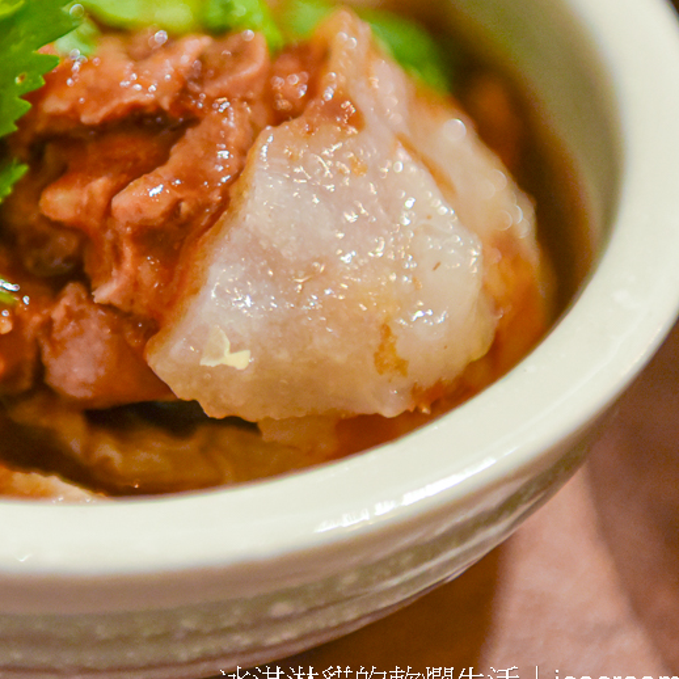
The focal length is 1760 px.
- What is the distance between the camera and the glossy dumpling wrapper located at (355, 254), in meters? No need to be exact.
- 0.16 m.
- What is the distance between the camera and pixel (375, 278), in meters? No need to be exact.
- 0.16 m.
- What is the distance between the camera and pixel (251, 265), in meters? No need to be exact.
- 0.16 m.
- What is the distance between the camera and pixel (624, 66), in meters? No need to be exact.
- 0.18 m.
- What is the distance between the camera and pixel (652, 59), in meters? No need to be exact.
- 0.18 m.
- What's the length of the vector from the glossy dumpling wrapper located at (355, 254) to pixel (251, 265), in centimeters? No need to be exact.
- 1 cm.
